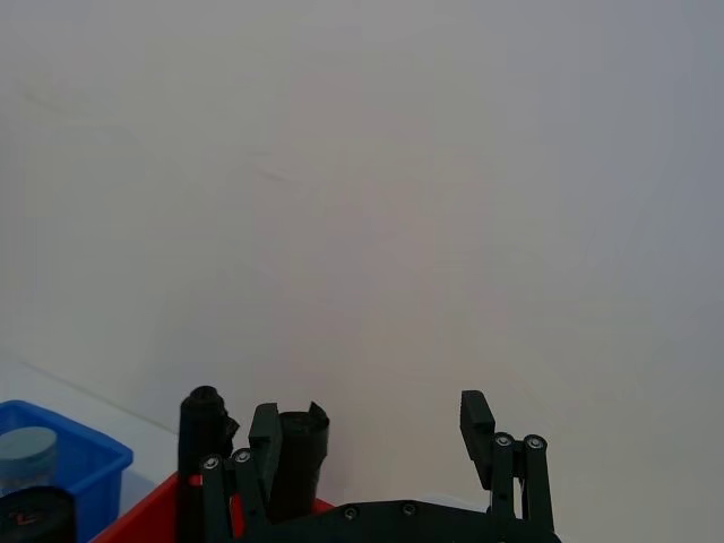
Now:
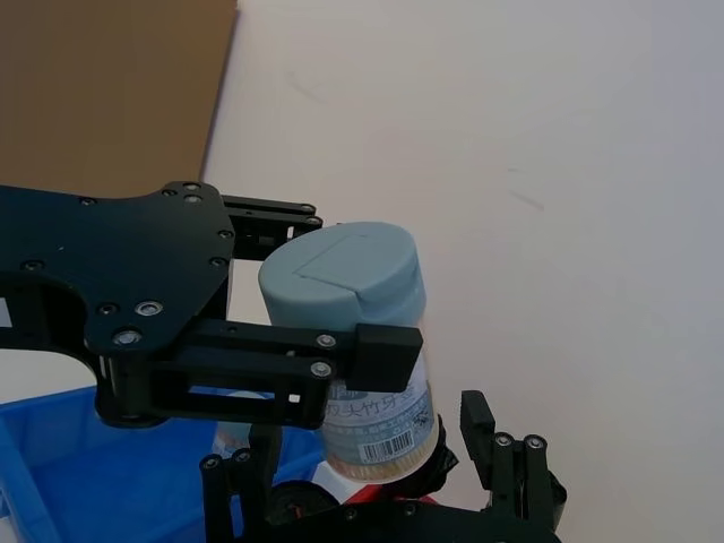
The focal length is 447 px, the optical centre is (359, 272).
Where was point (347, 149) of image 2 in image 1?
[103, 157]
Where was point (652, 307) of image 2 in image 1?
[377, 245]
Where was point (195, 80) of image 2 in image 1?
out of view
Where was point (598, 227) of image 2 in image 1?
[325, 187]
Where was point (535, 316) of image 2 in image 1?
[297, 276]
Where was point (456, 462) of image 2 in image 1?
[237, 426]
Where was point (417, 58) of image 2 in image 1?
[145, 56]
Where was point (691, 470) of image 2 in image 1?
[431, 368]
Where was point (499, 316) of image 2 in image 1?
[270, 284]
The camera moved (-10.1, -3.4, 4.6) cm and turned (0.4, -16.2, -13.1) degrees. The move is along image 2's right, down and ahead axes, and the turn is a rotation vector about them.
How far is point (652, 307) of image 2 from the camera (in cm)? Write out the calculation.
In image 1: (377, 245)
Lens distortion: small
With the camera's turn undone = (377, 245) rotated by (-0.4, 16.2, 13.1) degrees = (513, 267)
Shift in x = 513 − 652 = -139 px
Pixels from centre = 513 − 359 = 154 px
Depth = (focal length × move right − pixels from centre × move ahead) / shift = (447 × (-10.1) − 154 × 4.6) / (-139) = (-4514.7 − 708.4) / (-139) = -5223.1 / (-139) = 37.6 cm
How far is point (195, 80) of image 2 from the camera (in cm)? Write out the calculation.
In image 1: out of view, so can't triangulate
Depth by eye ≈ 70.1 cm
